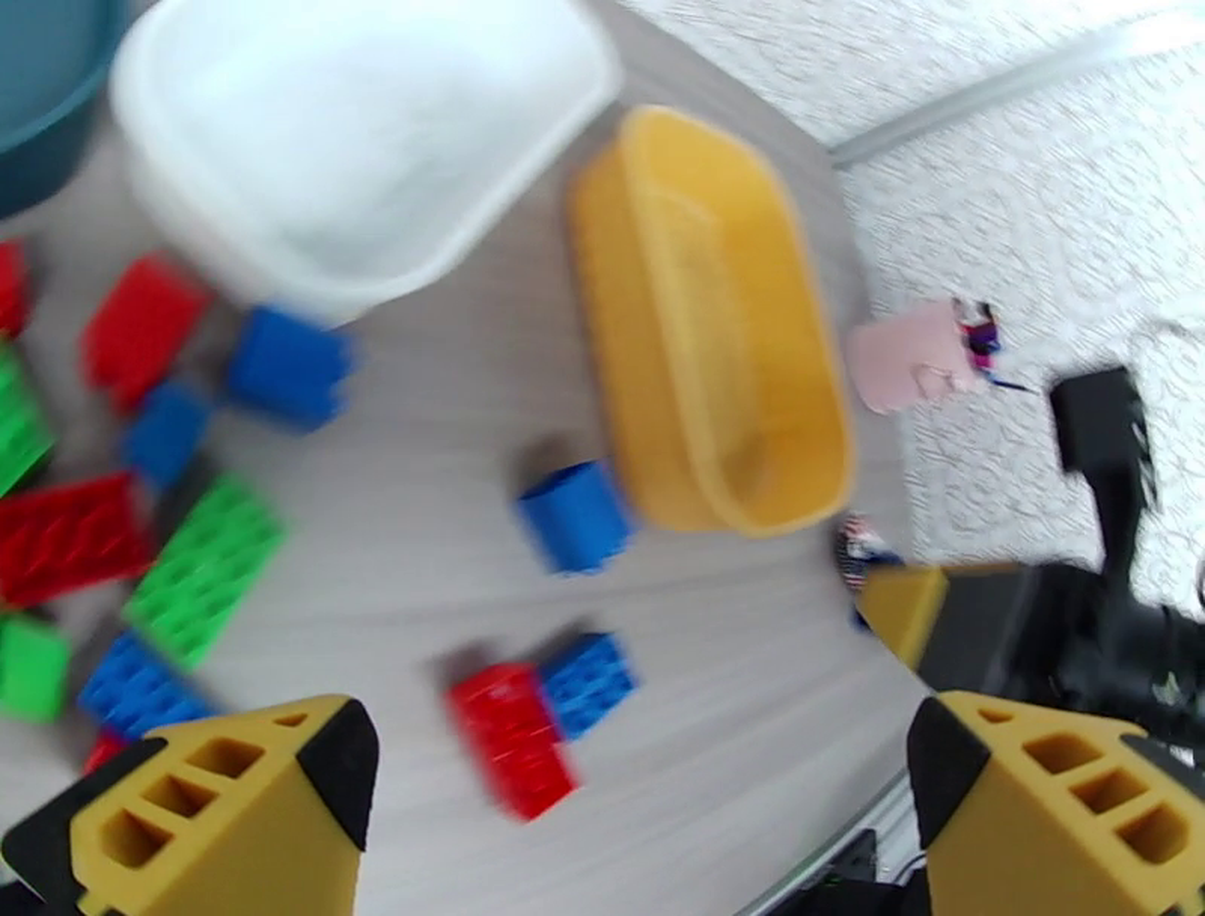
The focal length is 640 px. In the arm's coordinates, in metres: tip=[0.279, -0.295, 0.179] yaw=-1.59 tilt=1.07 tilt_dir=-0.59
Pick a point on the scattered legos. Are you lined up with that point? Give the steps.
Scattered legos: pixel (204, 564)
Going straight down, the gripper lands at: (306, 681)
Offset right in the picture ≈ -0.047 m
Offset up in the picture ≈ 0.035 m
Picture right, in the arm's axes = (cos(yaw), sin(yaw)) = (cos(-1.59), sin(-1.59)) = (-0.019, -1.000)
Picture up, in the arm's axes = (-sin(yaw), cos(yaw)) = (1.000, -0.019)
Move = offset right · picture right + offset up · picture up = -0.047 · (-0.019, -1.000) + 0.035 · (1.000, -0.019) = (0.036, 0.046) m
New position = tip + move = (0.279, -0.295) + (0.036, 0.046) = (0.315, -0.249) m
Length of the move = √(0.036² + 0.046²) = 0.058 m
Lined up (within 0.02 m)? 0.058 ≥ 0.02, so no
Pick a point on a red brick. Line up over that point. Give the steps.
Red brick: pixel (514, 732)
Going straight down, the gripper lands at: (306, 681)
Offset right in the picture ≈ 0.082 m
Offset up in the picture ≈ -0.014 m
Picture right, in the arm's axes = (cos(yaw), sin(yaw)) = (cos(-1.59), sin(-1.59)) = (-0.019, -1.000)
Picture up, in the arm's axes = (-sin(yaw), cos(yaw)) = (1.000, -0.019)
Move = offset right · picture right + offset up · picture up = 0.082 · (-0.019, -1.000) + (-0.014) · (1.000, -0.019) = (-0.016, -0.082) m
New position = tip + move = (0.279, -0.295) + (-0.016, -0.082) = (0.263, -0.377) m
Length of the move = √((-0.016)² + (-0.082)²) = 0.084 m
Lined up before the move (within 0.02 m)? 0.084 ≥ 0.02, so no
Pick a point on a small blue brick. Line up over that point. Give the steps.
Small blue brick: pixel (591, 680)
Going straight down, the gripper lands at: (306, 681)
Offset right in the picture ≈ 0.122 m
Offset up in the picture ≈ 0.008 m
Picture right, in the arm's axes = (cos(yaw), sin(yaw)) = (cos(-1.59), sin(-1.59)) = (-0.019, -1.000)
Picture up, in the arm's axes = (-sin(yaw), cos(yaw)) = (1.000, -0.019)
Move = offset right · picture right + offset up · picture up = 0.122 · (-0.019, -1.000) + 0.008 · (1.000, -0.019) = (0.006, -0.122) m
New position = tip + move = (0.279, -0.295) + (0.006, -0.122) = (0.285, -0.417) m
Length of the move = √(0.006² + (-0.122)²) = 0.122 m
Lined up before the move (within 0.02 m)? 0.122 ≥ 0.02, so no
